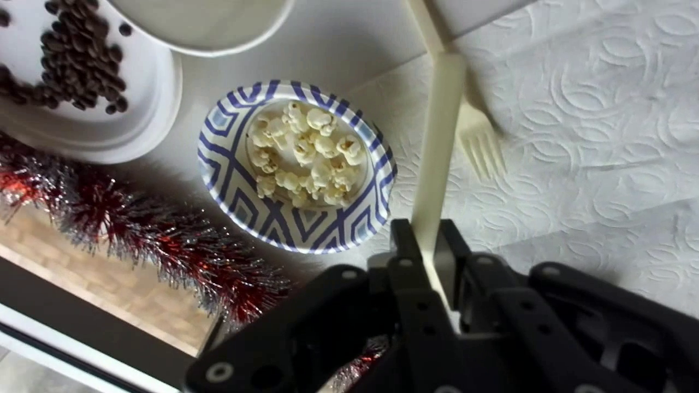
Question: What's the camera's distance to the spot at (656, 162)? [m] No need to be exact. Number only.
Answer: 0.28

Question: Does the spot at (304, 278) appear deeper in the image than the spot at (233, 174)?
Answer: Yes.

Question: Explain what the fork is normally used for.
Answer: It is normally used for picking up food and eating it.

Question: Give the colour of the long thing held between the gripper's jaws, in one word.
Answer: Cream

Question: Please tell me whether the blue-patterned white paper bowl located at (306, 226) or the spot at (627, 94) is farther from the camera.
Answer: blue-patterned white paper bowl located at (306, 226)

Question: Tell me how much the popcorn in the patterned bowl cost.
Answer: Can't tell from the photo.

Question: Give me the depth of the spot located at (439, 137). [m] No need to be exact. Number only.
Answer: 0.15

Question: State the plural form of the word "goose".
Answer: The plural of "goose" is "geese".

